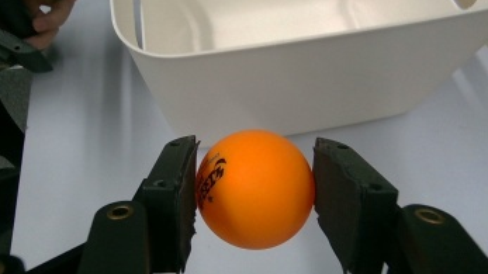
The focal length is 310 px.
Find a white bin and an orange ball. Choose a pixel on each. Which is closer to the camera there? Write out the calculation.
White bin: at (300, 49), depth ≈ 17.0 cm
Orange ball: at (255, 179), depth ≈ 7.8 cm
Depths: 7.8 < 17.0
Answer: orange ball
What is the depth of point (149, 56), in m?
0.161
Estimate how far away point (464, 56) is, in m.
0.211
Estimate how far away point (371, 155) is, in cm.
28.8
